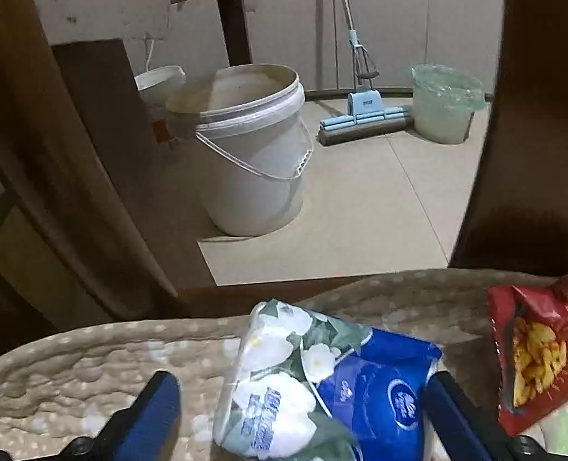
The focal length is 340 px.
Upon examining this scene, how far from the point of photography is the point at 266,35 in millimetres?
1095

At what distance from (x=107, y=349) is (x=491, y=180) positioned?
15.3 centimetres

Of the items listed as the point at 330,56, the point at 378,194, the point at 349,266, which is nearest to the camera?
the point at 349,266

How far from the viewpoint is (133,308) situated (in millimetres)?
123

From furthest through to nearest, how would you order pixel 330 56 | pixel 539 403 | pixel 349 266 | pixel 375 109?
pixel 330 56 > pixel 375 109 > pixel 349 266 > pixel 539 403

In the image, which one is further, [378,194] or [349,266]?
[378,194]

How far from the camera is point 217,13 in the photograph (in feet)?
3.28

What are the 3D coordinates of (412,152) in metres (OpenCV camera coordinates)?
(0.398, -0.255, 0.990)

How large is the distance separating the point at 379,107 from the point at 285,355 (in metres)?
1.07

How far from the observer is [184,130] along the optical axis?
600 mm

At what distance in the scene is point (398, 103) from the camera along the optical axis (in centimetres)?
118.1

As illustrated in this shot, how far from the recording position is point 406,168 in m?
0.93

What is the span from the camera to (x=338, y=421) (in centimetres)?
8.9

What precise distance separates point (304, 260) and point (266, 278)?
0.09 meters

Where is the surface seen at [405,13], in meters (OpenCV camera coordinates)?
(0.429, -0.840, 1.021)

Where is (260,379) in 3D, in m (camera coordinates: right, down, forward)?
(-0.008, 0.046, 0.098)

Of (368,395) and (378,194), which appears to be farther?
(378,194)

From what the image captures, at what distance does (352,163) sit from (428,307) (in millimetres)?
889

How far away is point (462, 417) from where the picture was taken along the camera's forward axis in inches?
2.69

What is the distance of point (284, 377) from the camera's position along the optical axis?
9.7cm

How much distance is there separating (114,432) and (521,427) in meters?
0.15

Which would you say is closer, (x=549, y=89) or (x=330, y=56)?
(x=549, y=89)

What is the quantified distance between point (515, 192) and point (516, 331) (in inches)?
2.01
